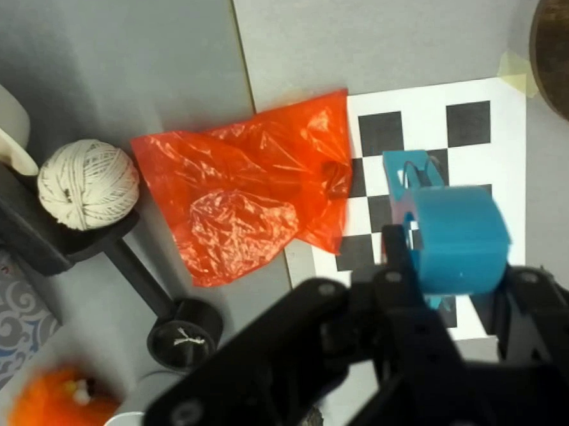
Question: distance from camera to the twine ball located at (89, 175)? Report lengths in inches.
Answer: Around 15.4 inches

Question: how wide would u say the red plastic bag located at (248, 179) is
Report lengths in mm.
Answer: Around 181 millimeters

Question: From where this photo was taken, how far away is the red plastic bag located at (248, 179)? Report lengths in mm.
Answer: Around 433 millimeters

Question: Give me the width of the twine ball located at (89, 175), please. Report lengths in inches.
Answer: Around 3.1 inches

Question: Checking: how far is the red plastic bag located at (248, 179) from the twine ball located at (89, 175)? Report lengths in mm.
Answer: Around 131 millimeters

